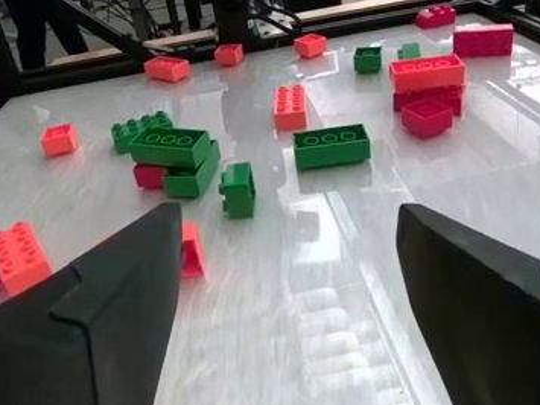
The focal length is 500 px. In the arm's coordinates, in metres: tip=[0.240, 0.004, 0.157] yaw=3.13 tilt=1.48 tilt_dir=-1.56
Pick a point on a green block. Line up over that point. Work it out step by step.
Green block: at (335, 146)
Going straight down, the gripper lands: below the image
Error right in the image ≈ 0.048 m
Error up in the image ≈ 0.290 m
Image right, in the arm's axes = (cos(yaw), sin(yaw)) = (cos(3.13), sin(3.13)) = (-1.000, 0.012)
Image up, in the arm's axes = (-sin(yaw), cos(yaw)) = (-0.012, -1.000)
Move = error right · image right + error up · image up = 0.048 · (-1.000, 0.012) + 0.290 · (-0.012, -1.000) = (-0.051, -0.289) m
New position = tip + move = (0.240, 0.004) + (-0.051, -0.289) = (0.189, -0.285) m
Length of the move = √((-0.051)² + (-0.289)²) = 0.293 m
Lined up before the move (within 0.02 m)? 0.293 ≥ 0.02, so no
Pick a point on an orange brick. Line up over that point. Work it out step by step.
Orange brick: at (17, 248)
Going straight down, the gripper lands: below the image
Error right in the image ≈ -0.203 m
Error up in the image ≈ 0.203 m
Image right, in the arm's axes = (cos(yaw), sin(yaw)) = (cos(3.13), sin(3.13)) = (-1.000, 0.012)
Image up, in the arm's axes = (-sin(yaw), cos(yaw)) = (-0.012, -1.000)
Move = error right · image right + error up · image up = -0.203 · (-1.000, 0.012) + 0.203 · (-0.012, -1.000) = (0.201, -0.205) m
New position = tip + move = (0.240, 0.004) + (0.201, -0.205) = (0.441, -0.201) m
Length of the move = √(0.201² + (-0.205)²) = 0.287 m
Lined up before the move (within 0.02 m)? 0.287 ≥ 0.02, so no
